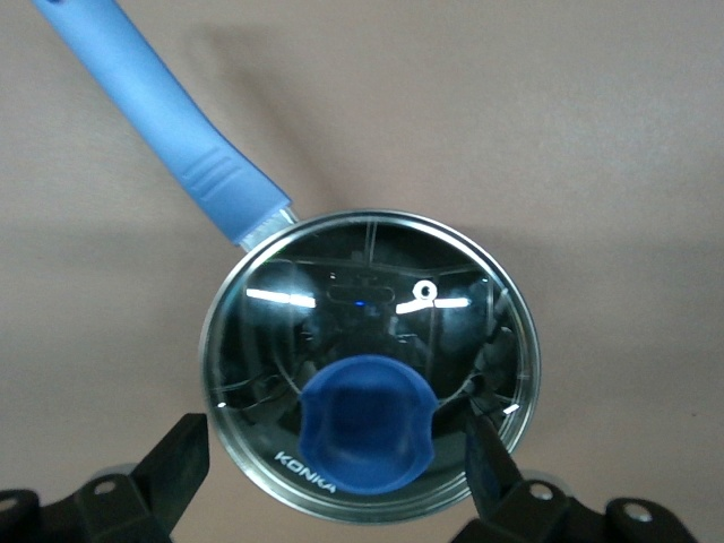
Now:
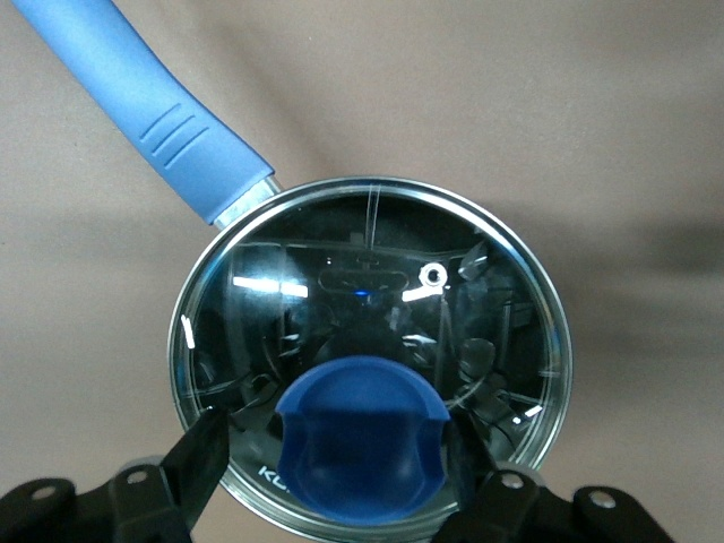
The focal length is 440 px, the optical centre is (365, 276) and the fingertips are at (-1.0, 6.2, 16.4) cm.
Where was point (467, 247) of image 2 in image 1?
[454, 265]
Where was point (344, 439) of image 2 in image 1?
[353, 423]
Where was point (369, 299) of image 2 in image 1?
[372, 310]
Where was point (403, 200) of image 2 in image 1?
[399, 228]
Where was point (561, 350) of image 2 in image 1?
[531, 358]
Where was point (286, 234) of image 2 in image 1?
[297, 253]
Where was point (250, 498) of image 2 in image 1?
[266, 482]
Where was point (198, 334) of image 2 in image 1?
[227, 339]
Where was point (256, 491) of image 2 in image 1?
[271, 475]
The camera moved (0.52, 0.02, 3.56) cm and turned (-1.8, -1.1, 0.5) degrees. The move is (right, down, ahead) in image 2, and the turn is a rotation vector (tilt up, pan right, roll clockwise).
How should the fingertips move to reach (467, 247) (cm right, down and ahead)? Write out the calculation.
Match in image 1: (454, 265)
Lens distortion: small
Without the rotation = (454, 265) rotated by (1.8, 1.1, -0.5) degrees = (463, 250)
Disparity in x = 463 - 467 = -4 px, too small to triangulate
Depth ≈ 16.3 cm
Right of the camera = (x - centre x) × depth / focal length = (467 - 365) × 16.3 / 440 = 3.8 cm
Down from the camera = (y - centre y) × depth / focal length = (247 - 276) × 16.3 / 440 = -1.1 cm
Offset = (right, down, depth) - fingertips = (3.8, -1.1, 16.3) - (-1.0, 6.2, 16.4) = (4.8, -7.3, -0.1) cm
Between the fingers? no
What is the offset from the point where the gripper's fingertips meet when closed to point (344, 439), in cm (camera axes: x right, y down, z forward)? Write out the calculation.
Match in image 1: (353, 423)
Lens distortion: small
Without the rotation = (353, 423) rotated by (1.8, 1.1, -0.5) degrees = (363, 408)
Disparity in y = 408 - 439 = -31 px
Pixels from centre = 408 - 276 = 132 px
Depth = (focal length × move down - pixels from centre × move ahead) / disparity = (440 × 0.02 - 132 × 3.56) / (-31) = (8.8 - 469.92) / (-31) = -461.12 / (-31) = 14.9 cm
Right of the camera = (x - centre x) × depth / focal length = (344 - 365) × 14.9 / 440 = -0.7 cm
Down from the camera = (y - centre y) × depth / focal length = (439 - 276) × 14.9 / 440 = 5.5 cm
Offset = (right, down, depth) - fingertips = (-0.7, 5.5, 14.9) - (-1.0, 6.2, 16.4) = (0.3, -0.7, -1.5) cm
Between the fingers? yes
